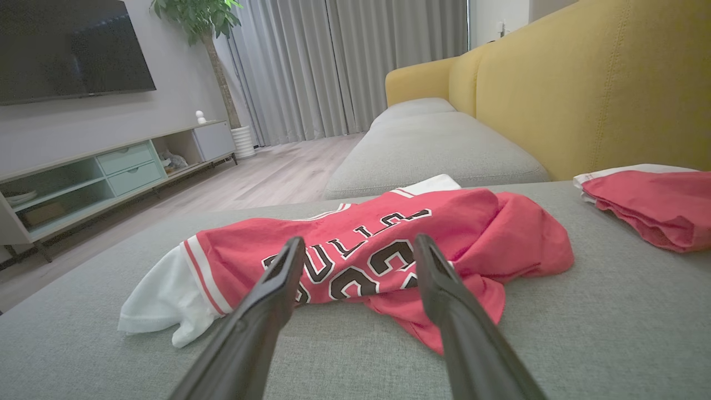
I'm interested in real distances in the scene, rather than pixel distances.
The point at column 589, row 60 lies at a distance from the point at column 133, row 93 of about 320 centimetres.
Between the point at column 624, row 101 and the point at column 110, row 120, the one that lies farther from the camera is the point at column 110, row 120.
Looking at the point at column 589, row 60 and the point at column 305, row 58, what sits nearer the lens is the point at column 589, row 60.
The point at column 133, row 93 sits 238 centimetres from the camera.
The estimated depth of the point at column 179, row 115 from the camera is 285 centimetres.
